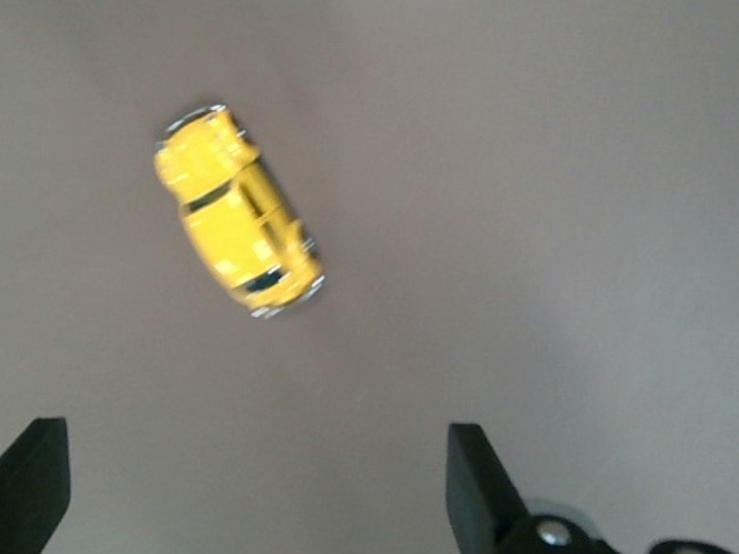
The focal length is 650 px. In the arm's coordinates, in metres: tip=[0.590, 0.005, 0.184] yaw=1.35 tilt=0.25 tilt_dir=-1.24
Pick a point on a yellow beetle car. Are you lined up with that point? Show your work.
Yellow beetle car: pixel (237, 211)
Going straight down, the gripper lands at: (354, 234)
Offset right in the picture ~ -0.051 m
Offset up in the picture ~ 0.019 m
Picture right, in the arm's axes = (cos(yaw), sin(yaw)) = (cos(1.35), sin(1.35)) = (0.219, 0.976)
Picture up, in the arm's axes = (-sin(yaw), cos(yaw)) = (-0.976, 0.219)
Move = offset right * picture right + offset up * picture up = -0.051 * (0.219, 0.976) + 0.019 * (-0.976, 0.219) = (-0.030, -0.046) m
Goal = tip + move = (0.590, 0.005) + (-0.030, -0.046) = (0.560, -0.041) m
Length of the move = sqrt((-0.030)**2 + (-0.046)**2) = 0.055 m
Lined up (within 0.02 m)? 0.055 >= 0.02, so no
